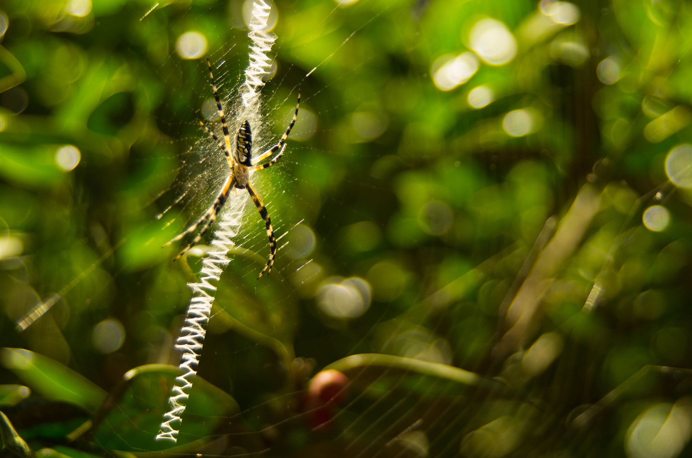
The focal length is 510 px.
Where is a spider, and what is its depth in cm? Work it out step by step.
Location: (238, 176)
Endpoints: (207, 57), (258, 277)
Apparent size = √((258 - 207)² + (277 - 57)²) = 226 px
True size ≈ 5.8 cm
Distance from the camera = focal length × true size / apparent size = 510 × 5.8 / 226 = 13.1 cm
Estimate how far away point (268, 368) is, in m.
0.079
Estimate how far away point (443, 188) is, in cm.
9.3
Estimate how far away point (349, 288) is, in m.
0.101
